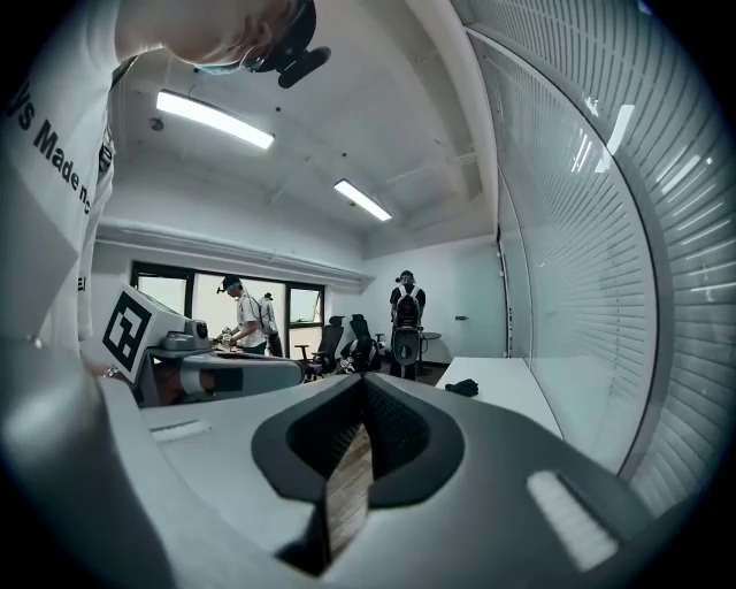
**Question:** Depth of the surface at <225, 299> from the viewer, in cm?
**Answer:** 233.5 cm

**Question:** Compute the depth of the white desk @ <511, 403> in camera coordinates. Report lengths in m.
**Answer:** 0.566 m

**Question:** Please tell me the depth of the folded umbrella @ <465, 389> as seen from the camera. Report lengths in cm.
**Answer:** 76.3 cm

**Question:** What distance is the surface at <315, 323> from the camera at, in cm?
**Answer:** 369.0 cm

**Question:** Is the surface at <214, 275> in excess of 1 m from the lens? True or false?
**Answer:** True

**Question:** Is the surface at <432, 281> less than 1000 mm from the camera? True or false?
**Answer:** False

